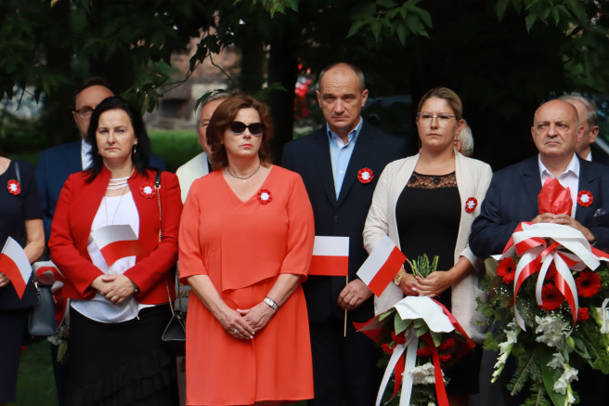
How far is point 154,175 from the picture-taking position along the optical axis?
1373 cm

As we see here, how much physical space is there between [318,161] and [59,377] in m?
2.23

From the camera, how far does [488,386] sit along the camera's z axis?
14.1 m

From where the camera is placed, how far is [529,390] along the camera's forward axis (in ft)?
42.7

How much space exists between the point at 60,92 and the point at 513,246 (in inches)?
204

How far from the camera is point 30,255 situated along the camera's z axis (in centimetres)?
1364

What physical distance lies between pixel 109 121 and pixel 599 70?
4.35 metres

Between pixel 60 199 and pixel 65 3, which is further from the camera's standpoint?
pixel 65 3

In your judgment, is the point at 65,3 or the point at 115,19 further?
the point at 65,3

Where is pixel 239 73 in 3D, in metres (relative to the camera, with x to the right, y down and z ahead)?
(-0.66, -1.30, 27.29)

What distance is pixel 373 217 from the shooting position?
13.7 m

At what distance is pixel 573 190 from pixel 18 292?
2784 millimetres

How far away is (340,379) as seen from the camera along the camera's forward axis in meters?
14.0

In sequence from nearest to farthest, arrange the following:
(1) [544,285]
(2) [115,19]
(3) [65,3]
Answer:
(1) [544,285], (2) [115,19], (3) [65,3]

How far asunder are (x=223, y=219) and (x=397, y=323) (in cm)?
101

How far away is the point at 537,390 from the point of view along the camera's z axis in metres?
12.7

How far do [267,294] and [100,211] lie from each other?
38.5 inches

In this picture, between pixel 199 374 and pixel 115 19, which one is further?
pixel 115 19

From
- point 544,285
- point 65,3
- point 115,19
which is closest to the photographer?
point 544,285

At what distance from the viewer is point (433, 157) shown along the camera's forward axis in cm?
1367

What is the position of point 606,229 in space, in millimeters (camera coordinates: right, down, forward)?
(1438, 128, 12900)

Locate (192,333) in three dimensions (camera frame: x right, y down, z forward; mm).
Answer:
(-551, 645, 13354)

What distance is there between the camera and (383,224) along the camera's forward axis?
13.6 metres
